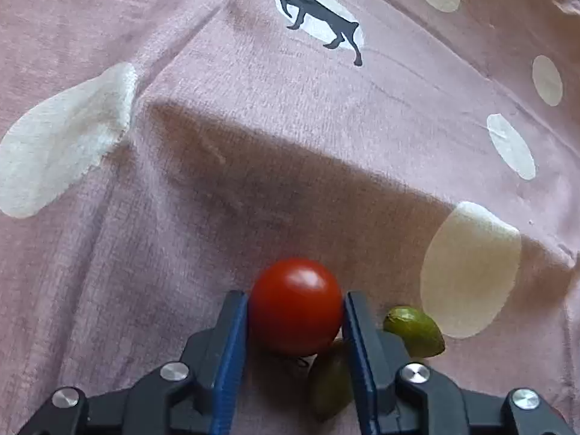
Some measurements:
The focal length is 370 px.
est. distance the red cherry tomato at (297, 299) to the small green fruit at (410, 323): 5.5 cm
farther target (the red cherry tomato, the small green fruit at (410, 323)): the small green fruit
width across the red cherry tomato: 2.9 cm
